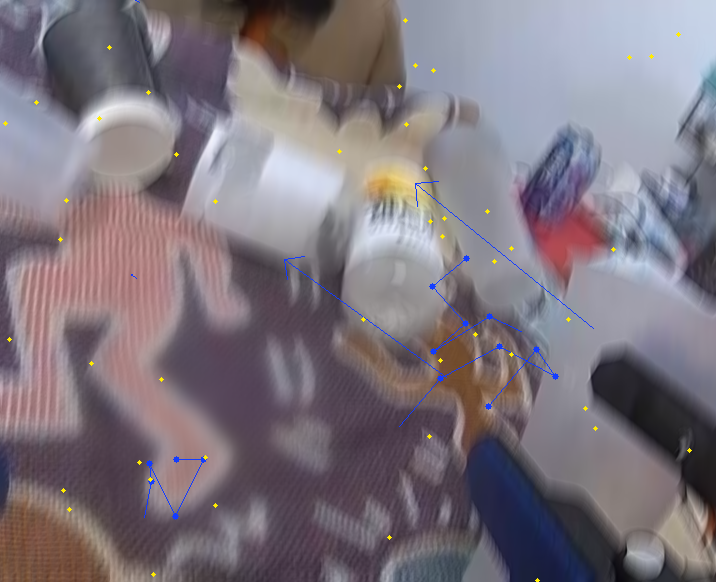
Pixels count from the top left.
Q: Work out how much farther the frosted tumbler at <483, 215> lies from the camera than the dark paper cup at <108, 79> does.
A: 15.6 cm
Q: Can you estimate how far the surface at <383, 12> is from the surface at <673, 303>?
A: 85.2 cm
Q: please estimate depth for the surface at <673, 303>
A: 16.7 cm
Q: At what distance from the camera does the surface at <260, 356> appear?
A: 30.1 cm
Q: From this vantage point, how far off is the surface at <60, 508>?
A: 18.8 cm
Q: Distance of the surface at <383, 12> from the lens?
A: 88.2 cm
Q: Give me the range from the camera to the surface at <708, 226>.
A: 79.6 cm
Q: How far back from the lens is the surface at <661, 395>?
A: 15.6 cm
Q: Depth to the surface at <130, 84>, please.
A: 31.1 cm
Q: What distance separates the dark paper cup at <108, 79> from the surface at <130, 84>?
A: 1.5 cm
